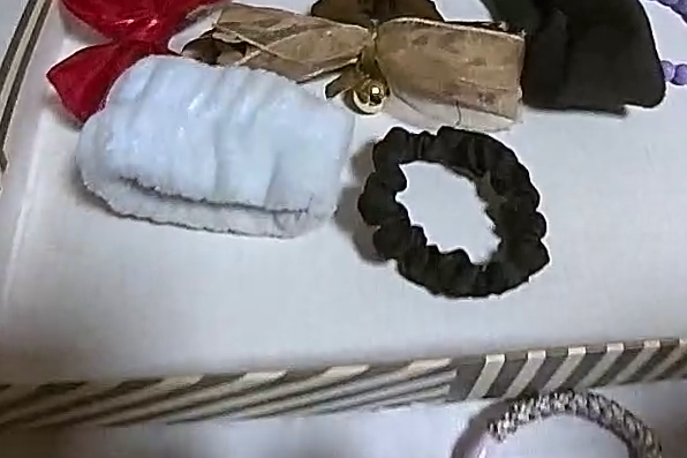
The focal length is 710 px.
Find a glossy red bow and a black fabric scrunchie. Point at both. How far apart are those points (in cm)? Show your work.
Glossy red bow: pixel (138, 7), depth ≈ 25.1 cm
Black fabric scrunchie: pixel (446, 273), depth ≈ 22.4 cm
Gap in the image plane ≈ 16.6 cm
Depth gap = 25.1 - 22.4 = 2.7 cm
Distance = √(gap in the image plane² + depth gap²) = √(16.6² + 2.7²) = 16.8 cm
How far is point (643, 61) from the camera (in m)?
0.254
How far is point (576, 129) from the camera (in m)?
0.268
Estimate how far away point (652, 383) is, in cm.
21.9
